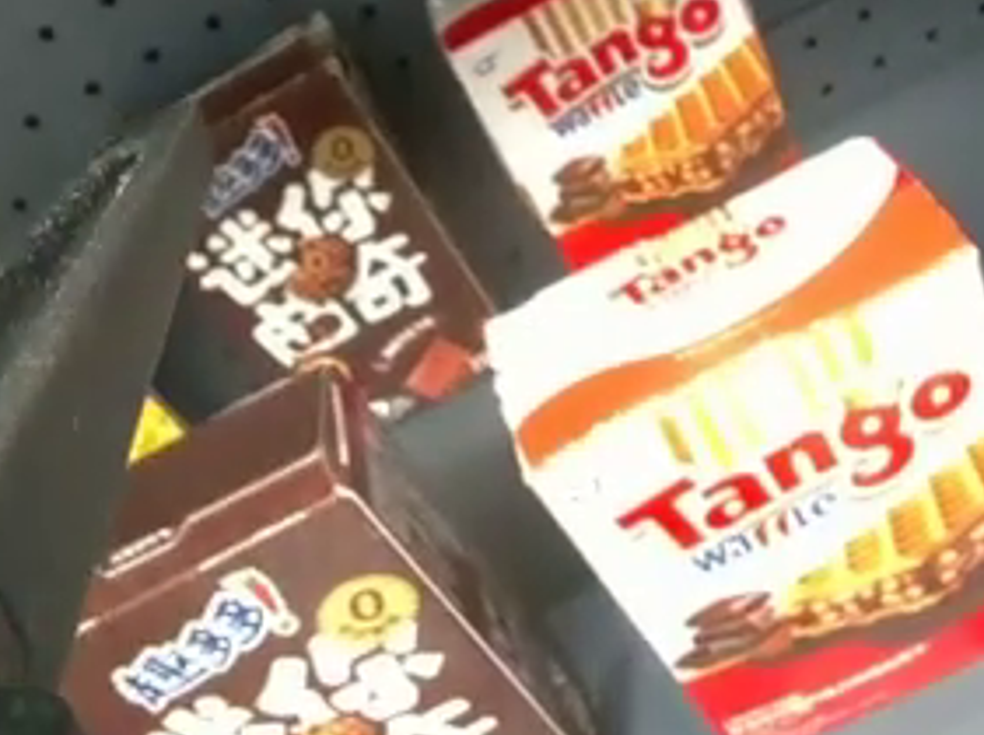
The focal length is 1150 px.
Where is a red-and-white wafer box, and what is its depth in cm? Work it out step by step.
Location: (600, 33)
Edge pixels: (491, 137), (748, 9)
Size in the image = sqrt((748 - 491)^2 + (137 - 9)^2) = 287 px
Physical size: about 9.8 cm
Depth = focal length * physical size / size in the image = 1150 * 9.8 / 287 = 39.3 cm
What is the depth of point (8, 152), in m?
0.406
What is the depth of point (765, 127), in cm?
41.9
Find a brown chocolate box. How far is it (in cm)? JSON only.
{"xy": [302, 666], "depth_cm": 24.4}
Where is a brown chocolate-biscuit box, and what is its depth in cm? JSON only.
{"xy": [334, 281], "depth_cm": 41.1}
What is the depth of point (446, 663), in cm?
25.5
